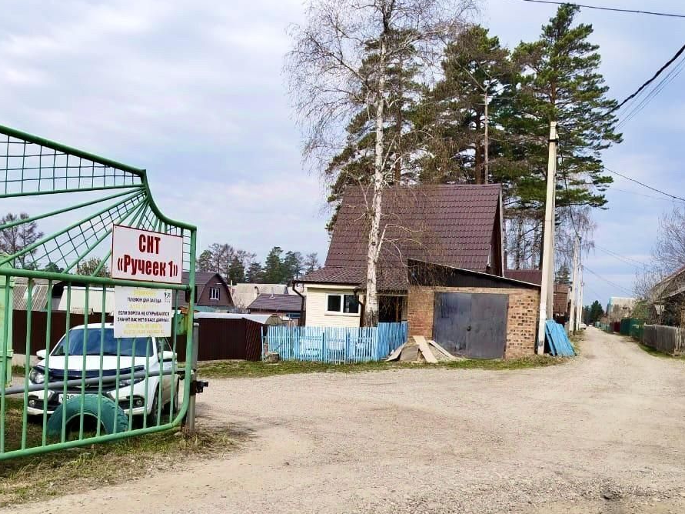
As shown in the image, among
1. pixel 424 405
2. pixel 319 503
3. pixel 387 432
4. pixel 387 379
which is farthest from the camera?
pixel 387 379

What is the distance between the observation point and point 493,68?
4301cm

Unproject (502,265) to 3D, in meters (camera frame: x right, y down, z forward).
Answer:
(7.68, 0.39, 33.47)

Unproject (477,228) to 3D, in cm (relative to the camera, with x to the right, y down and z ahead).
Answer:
(535, -111, 2758)

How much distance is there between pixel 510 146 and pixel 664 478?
128 ft

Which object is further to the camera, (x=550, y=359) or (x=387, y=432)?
(x=550, y=359)

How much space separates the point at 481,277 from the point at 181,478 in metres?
17.7

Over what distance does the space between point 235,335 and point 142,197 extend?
1604 centimetres

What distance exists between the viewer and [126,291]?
7.52 meters

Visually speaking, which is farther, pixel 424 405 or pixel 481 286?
pixel 481 286

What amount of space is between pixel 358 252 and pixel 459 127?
20.3m

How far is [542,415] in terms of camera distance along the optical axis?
1145cm

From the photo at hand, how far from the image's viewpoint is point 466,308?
75.8 feet

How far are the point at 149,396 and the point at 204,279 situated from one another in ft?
213

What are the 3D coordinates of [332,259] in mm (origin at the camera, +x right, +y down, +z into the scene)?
(-392, 105, 27201)

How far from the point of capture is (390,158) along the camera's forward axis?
22.1m

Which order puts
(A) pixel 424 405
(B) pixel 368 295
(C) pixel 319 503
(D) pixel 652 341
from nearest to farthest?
1. (C) pixel 319 503
2. (A) pixel 424 405
3. (B) pixel 368 295
4. (D) pixel 652 341

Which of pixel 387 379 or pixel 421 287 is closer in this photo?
pixel 387 379

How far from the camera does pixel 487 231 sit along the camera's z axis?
1077 inches

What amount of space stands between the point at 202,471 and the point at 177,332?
190 cm

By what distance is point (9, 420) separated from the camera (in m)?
9.25

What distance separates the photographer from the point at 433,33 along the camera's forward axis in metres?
20.9

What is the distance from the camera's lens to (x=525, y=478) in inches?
266
